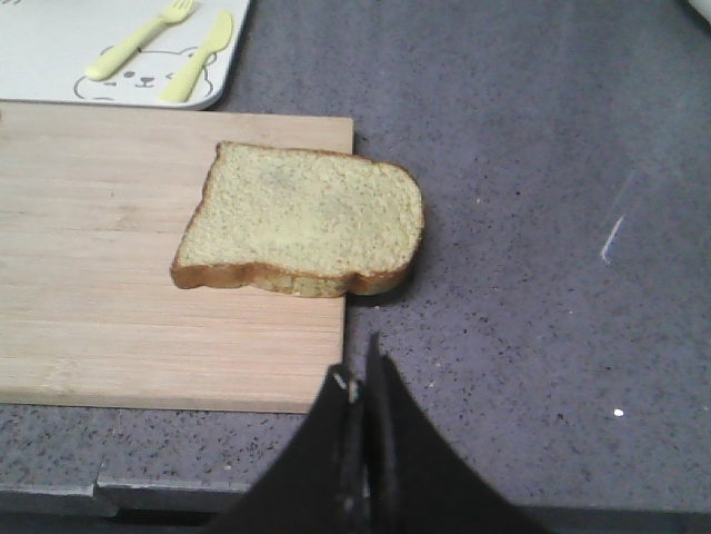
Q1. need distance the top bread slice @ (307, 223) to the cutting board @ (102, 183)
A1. 15.1 centimeters

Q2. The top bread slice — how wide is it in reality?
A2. 13.9 centimeters

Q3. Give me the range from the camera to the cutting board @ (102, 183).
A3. 37.5 centimeters

